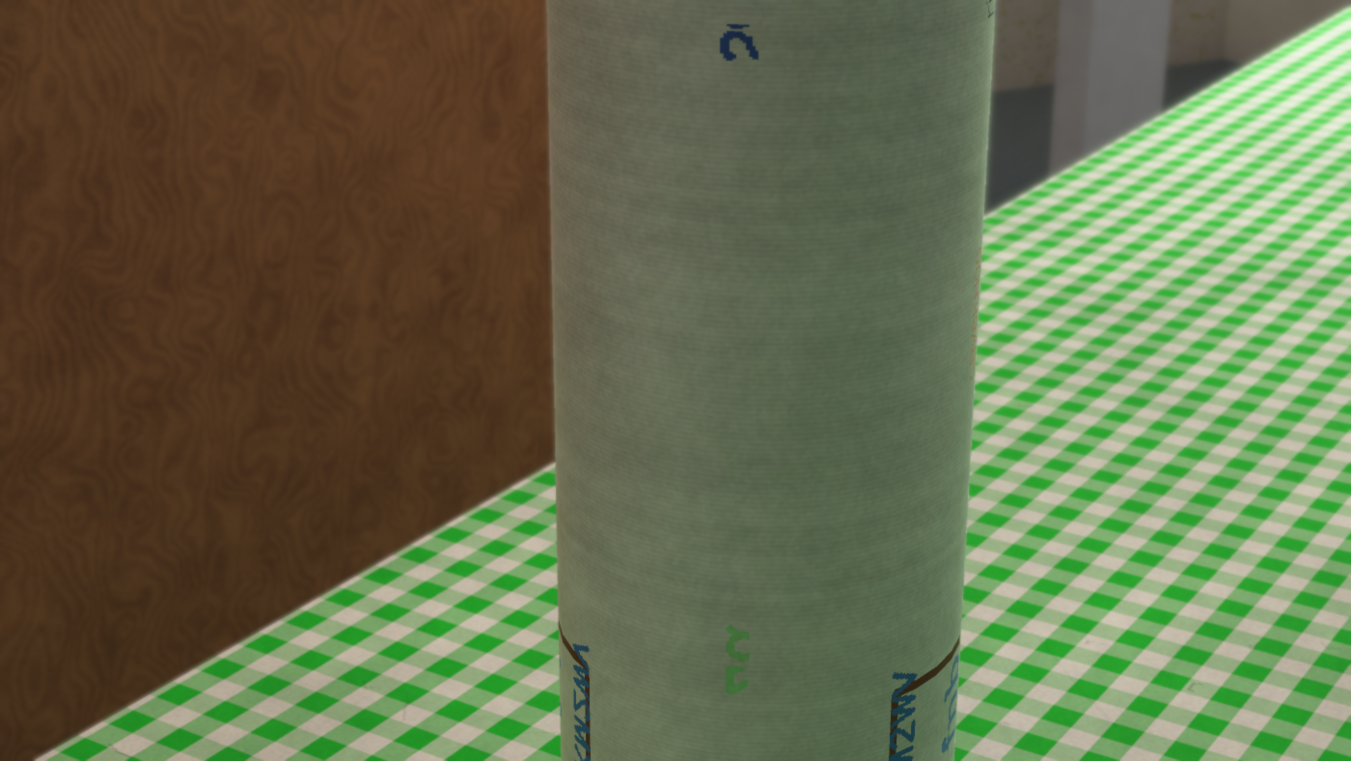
- the surface at (153,214) depth value: 24.7 inches
- depth of the surface at (937,447): 10.4 inches
- farther object (the surface at (550,607) | the surface at (991,145)): the surface at (991,145)
